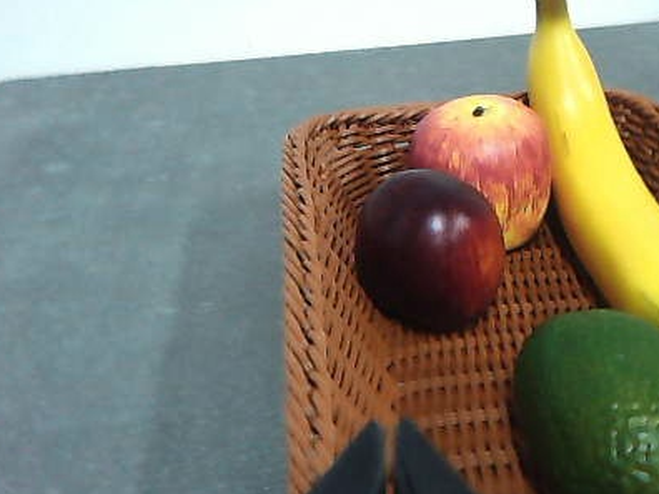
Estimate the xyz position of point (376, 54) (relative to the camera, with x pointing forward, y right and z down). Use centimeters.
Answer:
(69.9, 4.4, -17.8)

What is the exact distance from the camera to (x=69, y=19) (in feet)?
2.236

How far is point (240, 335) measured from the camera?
349 millimetres

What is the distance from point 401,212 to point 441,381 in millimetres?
70

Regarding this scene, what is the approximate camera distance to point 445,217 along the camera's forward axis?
0.296 metres

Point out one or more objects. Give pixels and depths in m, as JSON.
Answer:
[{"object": "brown wicker basket", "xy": [330, 363], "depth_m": 0.238}, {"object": "avocado", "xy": [619, 419], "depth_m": 0.210}, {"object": "dark red-purple fruit", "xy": [428, 247], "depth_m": 0.295}, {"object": "red apple", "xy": [486, 158], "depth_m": 0.333}, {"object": "banana", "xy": [604, 187], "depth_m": 0.333}]

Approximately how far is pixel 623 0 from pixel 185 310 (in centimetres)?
54.3

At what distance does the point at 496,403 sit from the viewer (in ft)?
0.937

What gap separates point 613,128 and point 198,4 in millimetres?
438

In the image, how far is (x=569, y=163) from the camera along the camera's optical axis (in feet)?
1.144

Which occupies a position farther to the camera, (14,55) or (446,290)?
(14,55)

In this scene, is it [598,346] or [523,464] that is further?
[523,464]

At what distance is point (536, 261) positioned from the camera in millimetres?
362

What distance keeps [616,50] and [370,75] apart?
217mm

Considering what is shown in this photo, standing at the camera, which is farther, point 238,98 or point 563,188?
point 238,98

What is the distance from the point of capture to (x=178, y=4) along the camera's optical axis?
0.680 meters

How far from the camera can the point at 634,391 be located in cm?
21.5

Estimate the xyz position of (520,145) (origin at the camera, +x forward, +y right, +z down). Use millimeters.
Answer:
(336, 86, -46)
